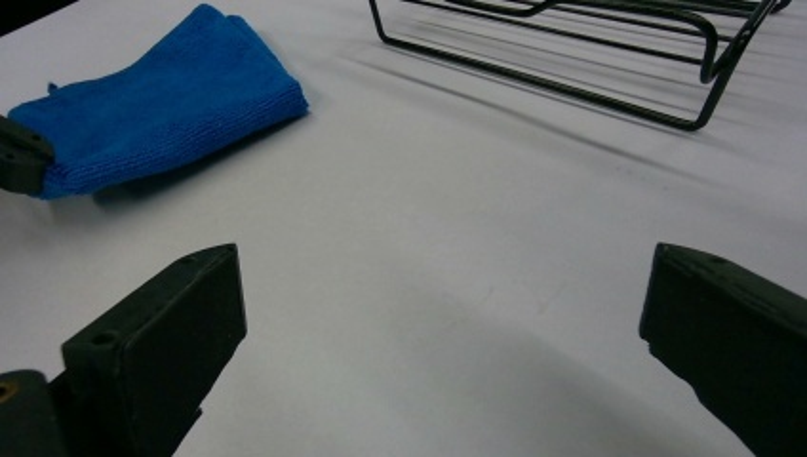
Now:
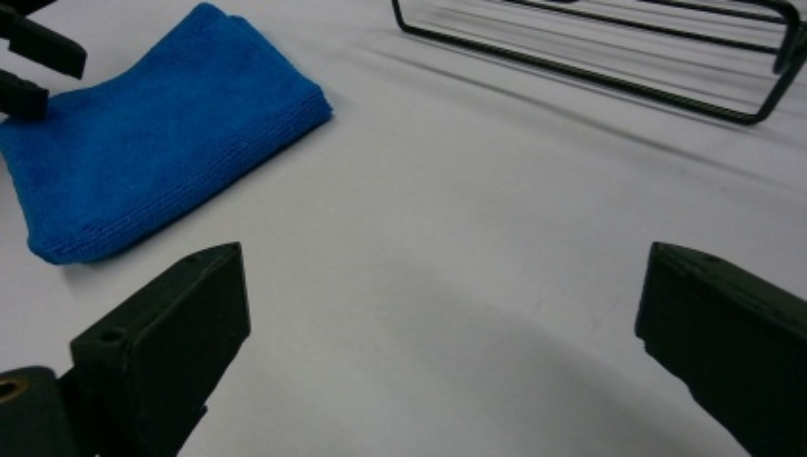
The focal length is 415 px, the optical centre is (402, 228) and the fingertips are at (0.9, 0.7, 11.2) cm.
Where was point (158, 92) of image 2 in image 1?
[157, 85]
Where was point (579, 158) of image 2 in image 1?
[537, 160]
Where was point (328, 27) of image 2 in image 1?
[314, 36]
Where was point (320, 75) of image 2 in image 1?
[304, 78]
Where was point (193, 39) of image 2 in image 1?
[192, 37]
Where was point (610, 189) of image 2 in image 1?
[564, 188]
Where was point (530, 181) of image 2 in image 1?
[491, 181]
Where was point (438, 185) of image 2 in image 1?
[406, 183]
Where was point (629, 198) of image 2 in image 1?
[581, 197]
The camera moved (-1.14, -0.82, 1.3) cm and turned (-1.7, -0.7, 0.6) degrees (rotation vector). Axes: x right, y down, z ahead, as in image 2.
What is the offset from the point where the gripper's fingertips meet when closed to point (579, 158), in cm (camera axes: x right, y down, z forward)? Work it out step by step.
Match in image 1: (537, 160)
Lens distortion: small
Without the rotation = (537, 160) rotated by (1.7, 0.7, -0.6) degrees = (543, 146)
Shift in x = 543 − 579 = -36 px
Pixels from centre = 543 − 402 = 141 px
Depth = (focal length × move right − pixels from centre × move ahead) / shift = (415 × (-1.14) − 141 × 1.3) / (-36) = (-473.1 − 183.3) / (-36) = -656.4 / (-36) = 18.2 cm
Right of the camera = (x − centre x) × depth / focal length = (579 − 402) × 18.2 / 415 = 7.8 cm
Down from the camera = (y − centre y) × depth / focal length = (158 − 228) × 18.2 / 415 = -3.1 cm
From the fingertips = (right, down, depth) − fingertips = (7.8, -3.1, 18.2) − (0.9, 0.7, 11.2) = (6.9, -3.8, 7.0) cm
If I closed now, would that point be between the fingertips? no
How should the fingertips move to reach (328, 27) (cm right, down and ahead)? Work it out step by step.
Match in image 1: (314, 36)
Lens distortion: small
Without the rotation = (314, 36) rotated by (1.7, 0.7, -0.6) degrees = (316, 22)
Shift in x = 316 − 328 = -12 px
Pixels from centre = 316 − 402 = -86 px
Depth = (focal length × move right − pixels from centre × move ahead) / shift = (415 × (-1.14) − (-86) × 1.3) / (-12) = (-473.1 − (-111.8)) / (-12) = -361.3 / (-12) = 30.1 cm
Right of the camera = (x − centre x) × depth / focal length = (328 − 402) × 30.1 / 415 = -5.4 cm
Down from the camera = (y − centre y) × depth / focal length = (27 − 228) × 30.1 / 415 = -14.6 cm
From the fingertips = (right, down, depth) − fingertips = (-5.4, -14.6, 30.1) − (0.9, 0.7, 11.2) = (-6.3, -15.3, 18.9) cm
If I closed now, would that point be between the fingertips? no
